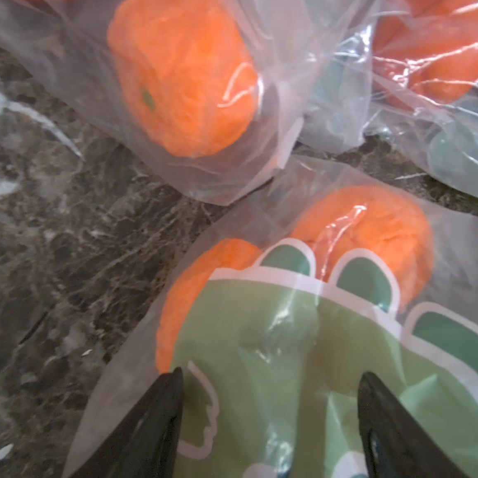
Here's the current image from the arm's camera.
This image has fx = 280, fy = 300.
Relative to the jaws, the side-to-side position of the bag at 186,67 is 3.2 cm to the left.
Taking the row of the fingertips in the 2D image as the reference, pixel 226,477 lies below it.
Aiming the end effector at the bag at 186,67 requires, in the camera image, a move up.
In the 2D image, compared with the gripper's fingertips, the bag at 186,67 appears higher.
